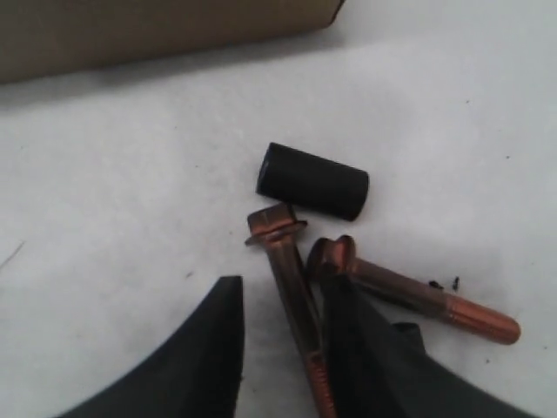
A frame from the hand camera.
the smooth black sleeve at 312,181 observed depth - 14 cm
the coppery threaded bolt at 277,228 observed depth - 14 cm
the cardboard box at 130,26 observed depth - 12 cm
